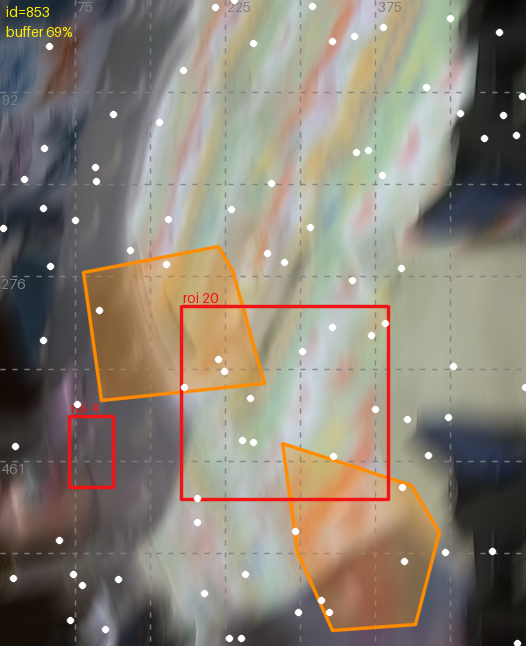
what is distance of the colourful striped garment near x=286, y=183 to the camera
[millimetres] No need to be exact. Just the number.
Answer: 268
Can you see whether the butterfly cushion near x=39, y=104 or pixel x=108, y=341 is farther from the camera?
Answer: butterfly cushion near x=39, y=104
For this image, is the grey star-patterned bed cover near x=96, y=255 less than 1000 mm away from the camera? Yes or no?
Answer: yes
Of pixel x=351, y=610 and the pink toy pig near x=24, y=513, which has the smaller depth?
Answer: pixel x=351, y=610
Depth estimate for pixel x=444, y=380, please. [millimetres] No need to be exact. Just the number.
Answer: 177
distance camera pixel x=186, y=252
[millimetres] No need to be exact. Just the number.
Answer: 359
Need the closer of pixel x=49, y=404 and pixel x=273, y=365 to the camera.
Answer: pixel x=273, y=365
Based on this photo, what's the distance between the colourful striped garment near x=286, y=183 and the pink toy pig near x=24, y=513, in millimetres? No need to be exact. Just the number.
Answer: 481
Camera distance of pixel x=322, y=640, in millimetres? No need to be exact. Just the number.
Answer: 248
